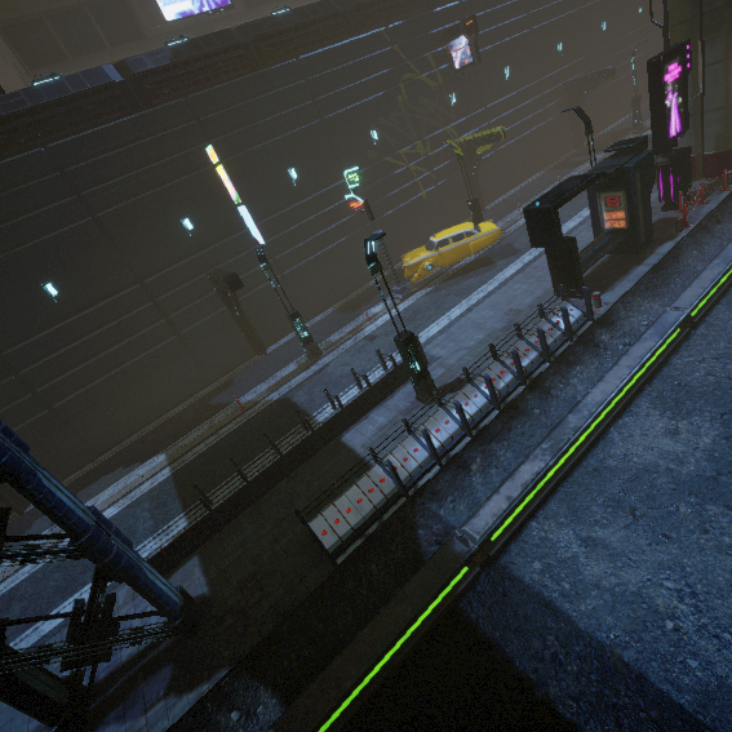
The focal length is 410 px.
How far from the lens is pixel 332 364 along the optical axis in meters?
18.2

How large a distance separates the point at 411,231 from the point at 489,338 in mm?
13840

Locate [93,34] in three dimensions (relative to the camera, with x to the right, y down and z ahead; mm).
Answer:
(-18157, -22190, 27384)

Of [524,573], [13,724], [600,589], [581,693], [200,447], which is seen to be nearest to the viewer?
[581,693]

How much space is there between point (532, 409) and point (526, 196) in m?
20.6

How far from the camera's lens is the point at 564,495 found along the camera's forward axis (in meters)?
10.0

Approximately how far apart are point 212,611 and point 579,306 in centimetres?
1358

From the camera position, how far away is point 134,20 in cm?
2825

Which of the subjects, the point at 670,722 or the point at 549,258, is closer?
the point at 670,722

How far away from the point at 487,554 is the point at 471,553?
2.18 feet

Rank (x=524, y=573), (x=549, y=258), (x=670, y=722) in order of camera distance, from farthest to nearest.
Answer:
(x=549, y=258) > (x=524, y=573) > (x=670, y=722)

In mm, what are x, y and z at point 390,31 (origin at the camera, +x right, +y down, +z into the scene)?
(1374, -18623, 22152)

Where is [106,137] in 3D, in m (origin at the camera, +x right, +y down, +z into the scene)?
(-10.69, -9.46, 17.09)

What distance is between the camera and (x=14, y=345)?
17652 millimetres

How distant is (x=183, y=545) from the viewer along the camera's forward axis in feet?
39.3

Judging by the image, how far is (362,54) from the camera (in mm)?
21712

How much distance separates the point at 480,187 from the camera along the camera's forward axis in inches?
1119

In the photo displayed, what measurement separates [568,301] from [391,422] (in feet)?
23.4

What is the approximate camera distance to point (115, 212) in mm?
17891

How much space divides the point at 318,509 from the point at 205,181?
52.7ft

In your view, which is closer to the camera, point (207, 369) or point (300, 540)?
point (300, 540)

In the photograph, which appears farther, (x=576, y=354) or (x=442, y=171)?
(x=442, y=171)

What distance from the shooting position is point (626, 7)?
3205 cm
